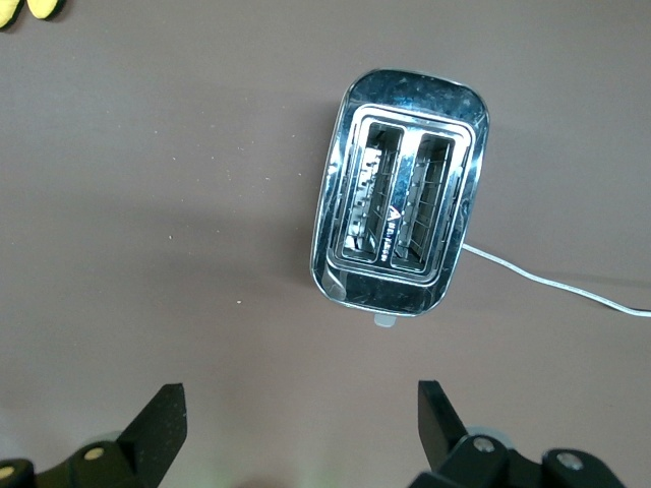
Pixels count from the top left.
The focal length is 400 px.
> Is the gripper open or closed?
The gripper is open, with its two jaws set well apart.
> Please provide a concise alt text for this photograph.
Overhead view of a shiny two-slot toaster
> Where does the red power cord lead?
The cord is white, leading right.
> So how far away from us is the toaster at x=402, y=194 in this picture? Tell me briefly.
15.7 inches from the camera.
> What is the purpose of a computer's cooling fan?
It moves air through the computer to keep its components from overheating.
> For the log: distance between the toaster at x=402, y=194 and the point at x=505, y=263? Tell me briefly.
Close to 10.9 inches.
